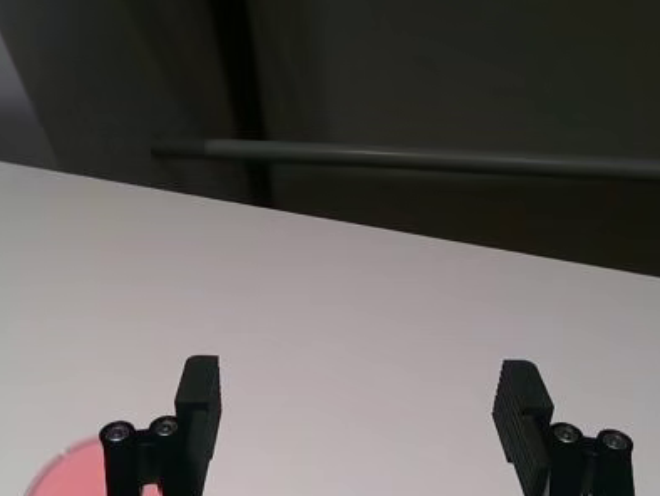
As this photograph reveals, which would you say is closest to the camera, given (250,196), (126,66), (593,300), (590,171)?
(593,300)

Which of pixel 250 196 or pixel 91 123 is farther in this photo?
pixel 250 196

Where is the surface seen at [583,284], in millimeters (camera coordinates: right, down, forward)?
(143, 21, 375)

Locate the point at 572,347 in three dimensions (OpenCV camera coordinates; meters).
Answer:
(0.125, 0.052, 0.340)

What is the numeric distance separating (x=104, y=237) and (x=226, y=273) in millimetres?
105

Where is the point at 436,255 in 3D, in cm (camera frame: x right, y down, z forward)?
(6.5, 0.5, 40.6)

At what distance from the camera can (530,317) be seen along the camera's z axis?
1.177ft

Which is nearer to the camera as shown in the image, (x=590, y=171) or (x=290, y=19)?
(x=590, y=171)

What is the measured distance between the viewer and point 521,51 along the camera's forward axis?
2.681ft

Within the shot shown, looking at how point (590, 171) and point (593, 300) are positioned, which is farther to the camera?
point (590, 171)

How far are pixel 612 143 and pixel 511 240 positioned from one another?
0.21 meters

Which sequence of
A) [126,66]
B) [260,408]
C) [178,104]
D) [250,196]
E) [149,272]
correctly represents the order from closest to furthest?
1. [260,408]
2. [149,272]
3. [126,66]
4. [178,104]
5. [250,196]

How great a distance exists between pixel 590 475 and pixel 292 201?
3.128 ft

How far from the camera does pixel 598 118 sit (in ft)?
2.78

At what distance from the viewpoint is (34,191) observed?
51.4 centimetres

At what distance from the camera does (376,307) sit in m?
0.38

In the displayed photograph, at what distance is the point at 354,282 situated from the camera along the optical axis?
395mm

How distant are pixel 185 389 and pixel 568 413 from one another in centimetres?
21.5

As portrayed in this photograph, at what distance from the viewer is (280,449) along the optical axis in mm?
309

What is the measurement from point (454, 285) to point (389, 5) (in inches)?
21.36

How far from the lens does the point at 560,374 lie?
0.33m

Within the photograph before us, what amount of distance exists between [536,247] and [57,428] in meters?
0.81

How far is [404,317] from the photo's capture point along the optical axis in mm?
369
